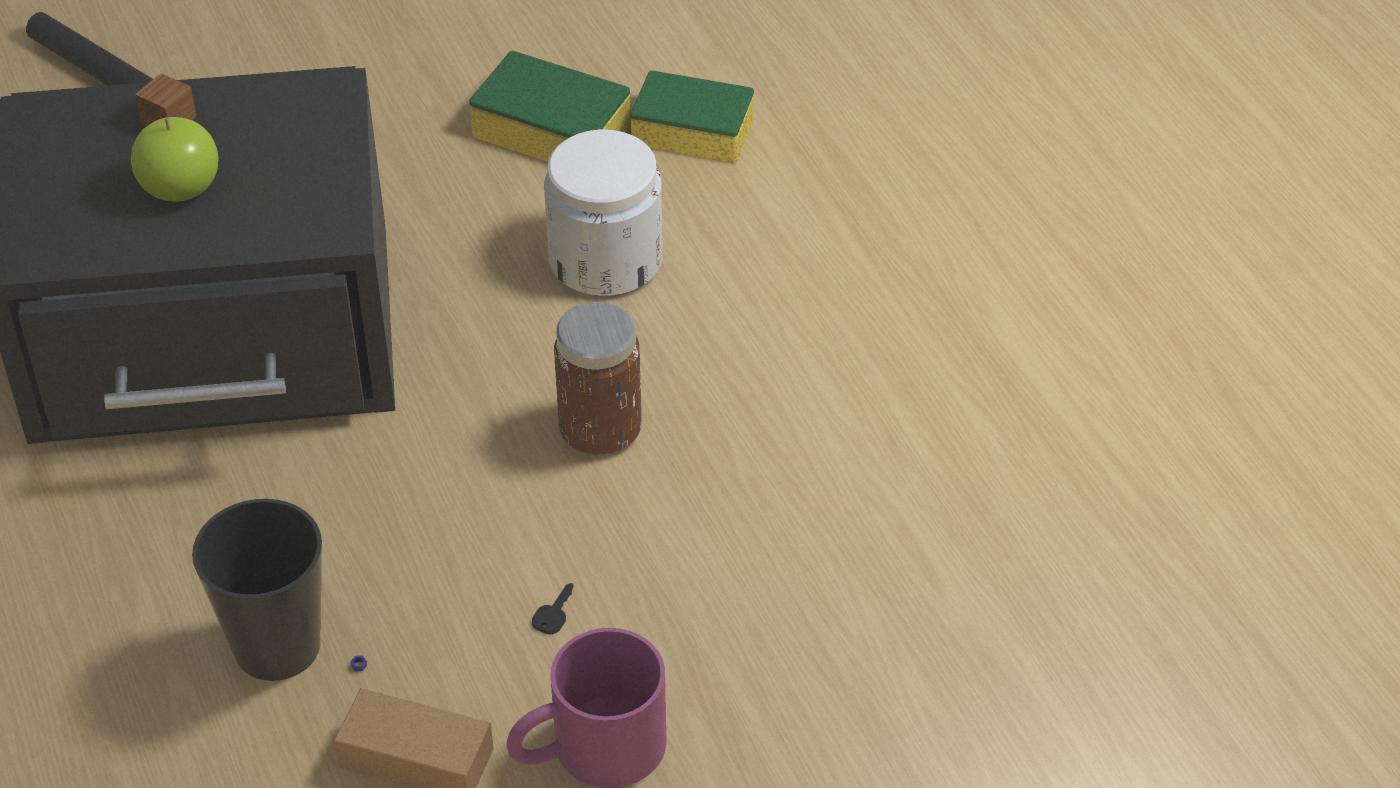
- the cup at pixel [260, 564] distance to camera (metres): 1.73
- distance camera to the box at pixel [412, 743] (metres): 1.65
- the surface at [902, 659] depth estimate (metres): 1.73
- lens-to-sponge at pixel [693, 116] distance (metres): 2.06
- lens-to-surface at [329, 58] distance (metres): 2.17
